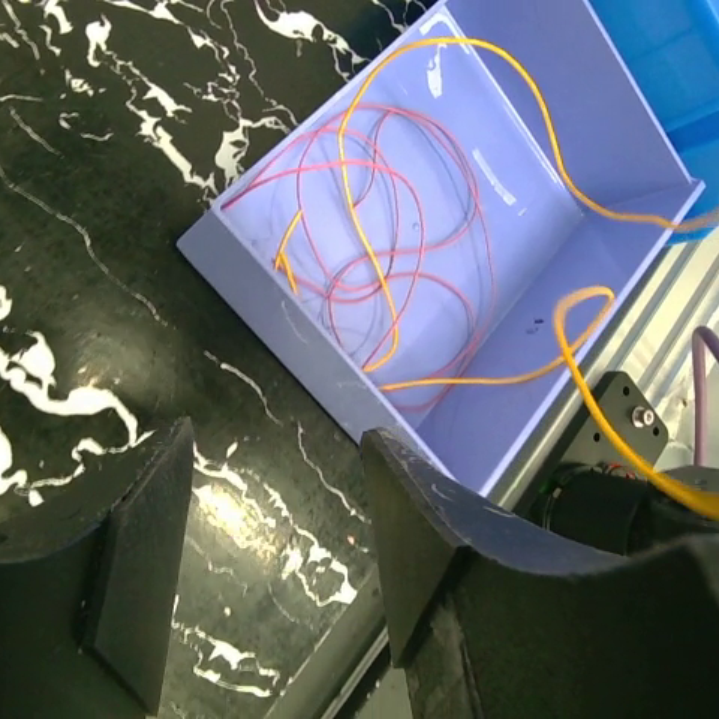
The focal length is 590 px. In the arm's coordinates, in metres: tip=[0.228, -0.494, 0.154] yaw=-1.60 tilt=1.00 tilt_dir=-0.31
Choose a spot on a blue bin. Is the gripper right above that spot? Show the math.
Blue bin: pixel (695, 53)
Where the gripper would land: (167, 423)
Offset right in the picture ≈ 0.224 m
Offset up in the picture ≈ 0.181 m
Picture right, in the arm's axes = (cos(yaw), sin(yaw)) = (cos(-1.60), sin(-1.60)) = (-0.029, -1.000)
Picture up, in the arm's axes = (-sin(yaw), cos(yaw)) = (1.000, -0.029)
Move = offset right * picture right + offset up * picture up = 0.224 * (-0.029, -1.000) + 0.181 * (1.000, -0.029) = (0.175, -0.229) m
New position = tip + move = (0.228, -0.494) + (0.175, -0.229) = (0.403, -0.723) m
Distance to move = sqrt(0.175^2 + (-0.229)^2) = 0.288 m
Lined up (within 0.02 m)? 0.288 >= 0.02, so no
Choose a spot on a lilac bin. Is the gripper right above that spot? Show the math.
Lilac bin: pixel (551, 247)
Where the gripper would land: (167, 423)
Offset right in the picture ≈ 0.236 m
Offset up in the picture ≈ 0.110 m
Picture right, in the arm's axes = (cos(yaw), sin(yaw)) = (cos(-1.60), sin(-1.60)) = (-0.029, -1.000)
Picture up, in the arm's axes = (-sin(yaw), cos(yaw)) = (1.000, -0.029)
Move = offset right * picture right + offset up * picture up = 0.236 * (-0.029, -1.000) + 0.110 * (1.000, -0.029) = (0.103, -0.239) m
New position = tip + move = (0.228, -0.494) + (0.103, -0.239) = (0.331, -0.733) m
Distance to move = sqrt(0.103^2 + (-0.239)^2) = 0.260 m
Lined up (within 0.02 m)? 0.260 >= 0.02, so no
